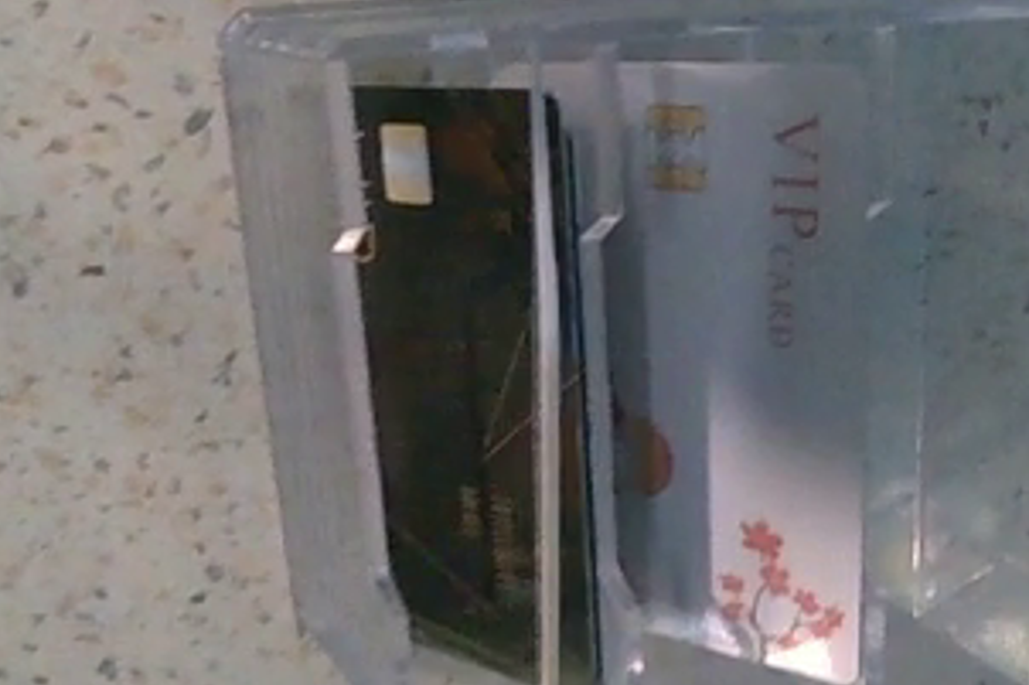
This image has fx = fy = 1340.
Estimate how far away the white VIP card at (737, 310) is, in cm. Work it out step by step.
Real span ≈ 8.4 cm
Edges: (737, 66), (737, 656)
Apparent span = 656 − 66 = 590 px
Depth = focal length × real span ÷ apparent span = 1340 × 8.4 ÷ 590 = 19.1 cm
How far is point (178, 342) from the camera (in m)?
0.22
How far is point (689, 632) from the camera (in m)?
0.20
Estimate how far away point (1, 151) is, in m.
0.20
